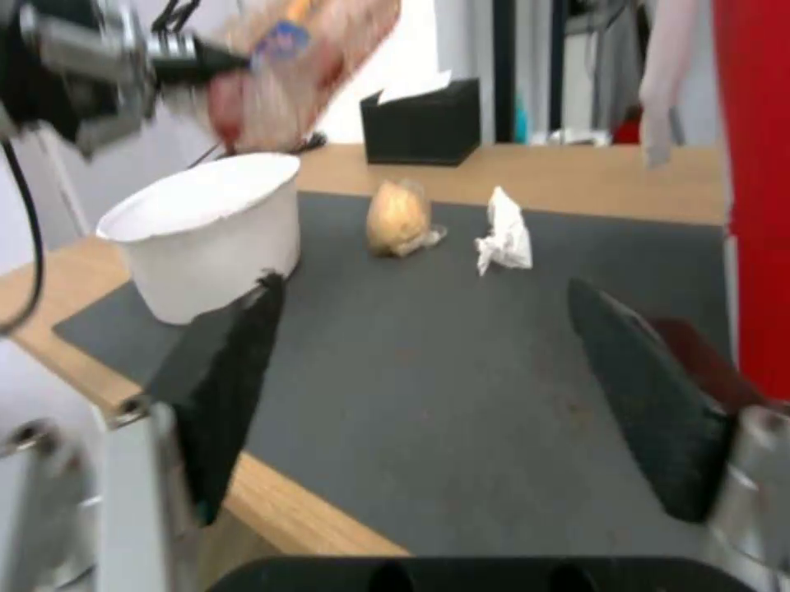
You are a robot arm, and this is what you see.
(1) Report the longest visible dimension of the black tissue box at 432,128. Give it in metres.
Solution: Around 0.219 metres, longest side.
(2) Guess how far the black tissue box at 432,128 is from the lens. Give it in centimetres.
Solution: Approximately 71.4 centimetres.
